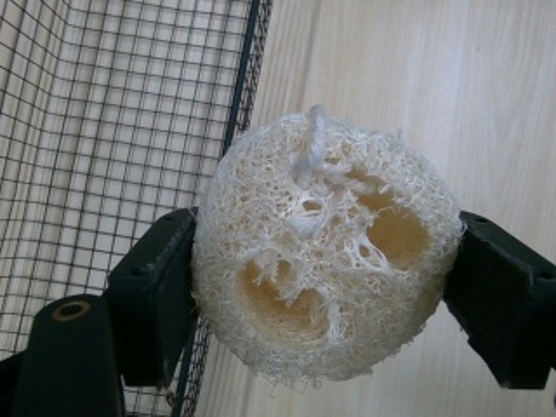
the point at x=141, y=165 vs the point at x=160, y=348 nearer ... The point at x=160, y=348.
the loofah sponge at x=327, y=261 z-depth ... 3.0 inches.
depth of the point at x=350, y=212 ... 3.1 inches.
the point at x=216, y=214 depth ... 3.1 inches.
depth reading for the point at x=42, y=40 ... 10.8 inches.
